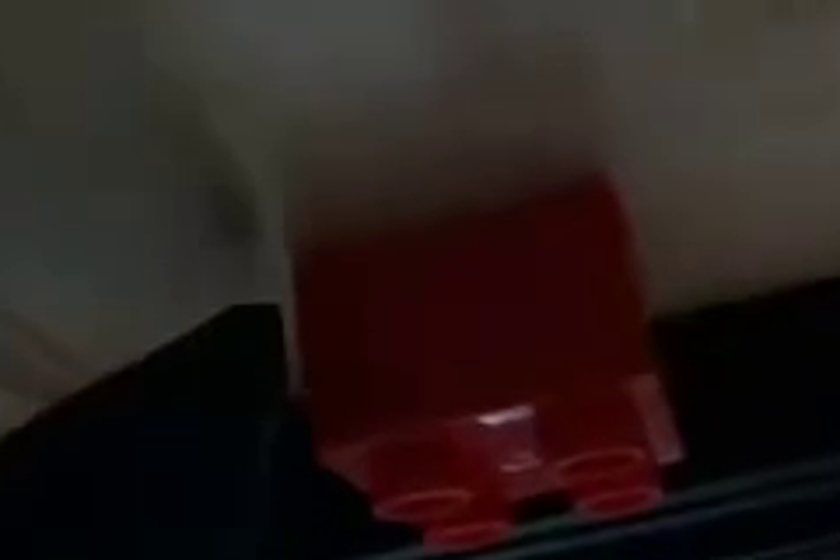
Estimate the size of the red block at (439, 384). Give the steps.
Actual size: about 3.0 cm
Endpoints: (314, 414), (645, 337)
Apparent size = sqrt((645 - 314)^2 + (414 - 337)^2) = 340 px
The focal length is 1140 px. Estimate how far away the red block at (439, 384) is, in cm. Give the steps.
Depth = focal length * actual size / apparent size = 1140 * 3.0 / 340 = 10.1 cm
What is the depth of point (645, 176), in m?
0.10
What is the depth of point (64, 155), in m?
0.08
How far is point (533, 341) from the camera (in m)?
0.10
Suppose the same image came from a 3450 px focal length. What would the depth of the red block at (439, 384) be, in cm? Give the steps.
Depth = focal length * actual size / apparent size = 3450 * 3.0 / 340 = 30.4 cm
